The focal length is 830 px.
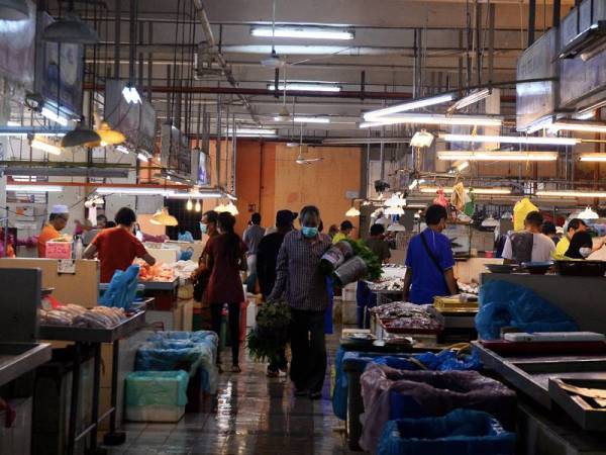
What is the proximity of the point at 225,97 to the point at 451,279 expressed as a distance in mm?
13051

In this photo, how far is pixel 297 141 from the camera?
1150 inches

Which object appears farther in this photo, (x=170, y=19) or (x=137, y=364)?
(x=170, y=19)

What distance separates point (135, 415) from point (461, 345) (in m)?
3.21

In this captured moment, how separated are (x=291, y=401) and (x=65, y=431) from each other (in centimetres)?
304

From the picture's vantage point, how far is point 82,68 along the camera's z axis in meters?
8.34

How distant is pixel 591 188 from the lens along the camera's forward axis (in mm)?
20734

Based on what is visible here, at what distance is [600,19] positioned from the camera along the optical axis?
5000mm

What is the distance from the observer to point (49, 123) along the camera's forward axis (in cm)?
1337

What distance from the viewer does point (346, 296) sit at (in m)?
15.7

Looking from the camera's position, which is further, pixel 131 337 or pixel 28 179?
pixel 28 179

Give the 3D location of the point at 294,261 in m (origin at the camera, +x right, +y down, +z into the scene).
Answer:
(-0.09, 0.34, 8.39)

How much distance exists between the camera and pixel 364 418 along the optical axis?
428 cm

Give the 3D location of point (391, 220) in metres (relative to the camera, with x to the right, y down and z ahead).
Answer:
(2.57, -0.19, 24.22)

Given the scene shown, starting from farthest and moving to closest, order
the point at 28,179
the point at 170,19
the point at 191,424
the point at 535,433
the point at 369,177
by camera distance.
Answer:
the point at 369,177 → the point at 28,179 → the point at 170,19 → the point at 191,424 → the point at 535,433

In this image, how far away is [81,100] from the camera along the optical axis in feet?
27.1

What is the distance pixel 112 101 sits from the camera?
891 centimetres

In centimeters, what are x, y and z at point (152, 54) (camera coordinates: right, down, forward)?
(-248, -284, 1369)

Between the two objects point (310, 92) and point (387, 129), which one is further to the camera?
point (387, 129)

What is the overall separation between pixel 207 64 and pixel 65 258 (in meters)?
7.14

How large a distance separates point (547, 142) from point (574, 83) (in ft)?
10.8

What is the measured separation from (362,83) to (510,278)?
498 inches

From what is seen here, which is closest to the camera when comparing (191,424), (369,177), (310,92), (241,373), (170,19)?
(191,424)
